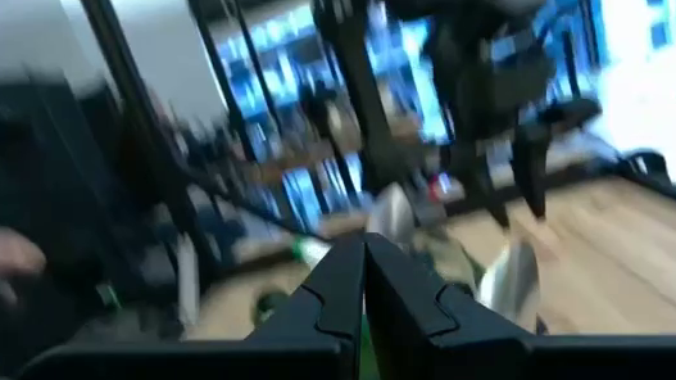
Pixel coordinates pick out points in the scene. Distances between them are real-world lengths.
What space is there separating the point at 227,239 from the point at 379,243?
2.462 feet

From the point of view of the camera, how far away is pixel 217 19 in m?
2.913

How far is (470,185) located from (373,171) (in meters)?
0.284

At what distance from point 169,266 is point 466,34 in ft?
2.350

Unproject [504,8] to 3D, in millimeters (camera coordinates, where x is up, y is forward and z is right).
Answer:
(141, 322, 129)

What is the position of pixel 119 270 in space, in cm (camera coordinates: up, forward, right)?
(-16.3, 83.6, -44.4)

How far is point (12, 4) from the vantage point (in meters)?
2.287

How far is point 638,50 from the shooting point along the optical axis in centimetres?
397.5

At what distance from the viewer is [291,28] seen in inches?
112.13

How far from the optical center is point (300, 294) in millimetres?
72

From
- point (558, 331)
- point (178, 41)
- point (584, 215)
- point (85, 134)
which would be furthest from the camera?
point (178, 41)

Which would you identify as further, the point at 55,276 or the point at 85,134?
the point at 85,134

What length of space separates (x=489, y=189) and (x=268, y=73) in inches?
107.32

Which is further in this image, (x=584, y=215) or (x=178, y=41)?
(x=178, y=41)

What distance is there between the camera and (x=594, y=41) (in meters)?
4.110

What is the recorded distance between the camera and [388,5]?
43.8cm

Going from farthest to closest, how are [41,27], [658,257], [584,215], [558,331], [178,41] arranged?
[178,41] → [41,27] → [584,215] → [658,257] → [558,331]

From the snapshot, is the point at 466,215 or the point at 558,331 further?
the point at 466,215

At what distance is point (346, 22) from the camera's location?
628 millimetres

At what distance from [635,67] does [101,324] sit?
4843mm

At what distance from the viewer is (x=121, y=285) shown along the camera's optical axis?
0.835 m

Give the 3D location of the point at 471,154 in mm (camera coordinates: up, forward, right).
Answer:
(31, 372, 118)

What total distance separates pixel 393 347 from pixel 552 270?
0.509m
